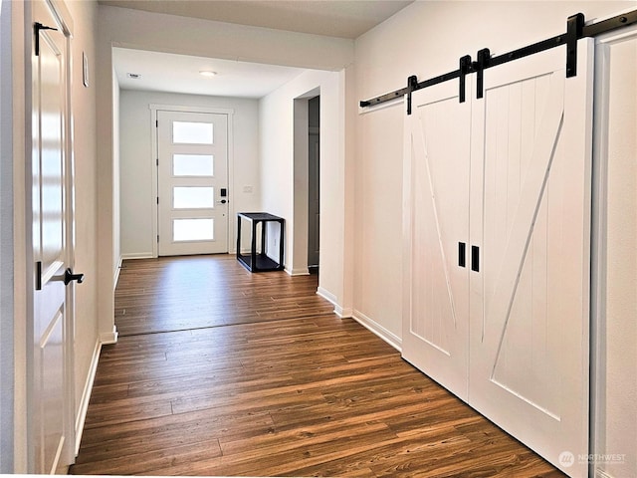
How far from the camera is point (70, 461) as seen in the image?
2061 millimetres

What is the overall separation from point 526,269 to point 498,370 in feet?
1.96

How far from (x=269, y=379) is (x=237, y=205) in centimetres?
555

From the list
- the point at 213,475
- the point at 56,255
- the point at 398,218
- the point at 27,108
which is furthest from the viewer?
the point at 398,218

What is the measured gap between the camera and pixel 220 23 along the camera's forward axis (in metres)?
3.81

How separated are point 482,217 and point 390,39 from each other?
184 centimetres

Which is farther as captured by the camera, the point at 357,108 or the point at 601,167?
the point at 357,108

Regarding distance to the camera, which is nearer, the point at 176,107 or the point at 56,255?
the point at 56,255

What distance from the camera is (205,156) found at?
8031 millimetres

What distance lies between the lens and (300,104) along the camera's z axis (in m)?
6.25

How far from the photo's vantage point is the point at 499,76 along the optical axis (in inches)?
96.0

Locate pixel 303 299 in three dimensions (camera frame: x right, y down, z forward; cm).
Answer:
(-17, 67, 516)

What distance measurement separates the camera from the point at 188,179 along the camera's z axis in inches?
314

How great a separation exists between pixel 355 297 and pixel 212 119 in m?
4.92

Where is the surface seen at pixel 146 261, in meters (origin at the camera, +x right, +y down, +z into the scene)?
(-2.76, 0.36, 7.46)

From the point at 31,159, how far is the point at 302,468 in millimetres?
1665

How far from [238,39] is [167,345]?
8.44 ft

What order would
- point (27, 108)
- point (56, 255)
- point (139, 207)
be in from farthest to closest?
point (139, 207), point (56, 255), point (27, 108)

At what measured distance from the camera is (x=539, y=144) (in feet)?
7.17

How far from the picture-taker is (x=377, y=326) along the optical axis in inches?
157

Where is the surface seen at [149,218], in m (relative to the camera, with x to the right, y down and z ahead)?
(-2.82, -0.34, 7.75)

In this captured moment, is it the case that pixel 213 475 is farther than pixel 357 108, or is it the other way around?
pixel 357 108

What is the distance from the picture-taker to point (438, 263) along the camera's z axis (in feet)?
9.86
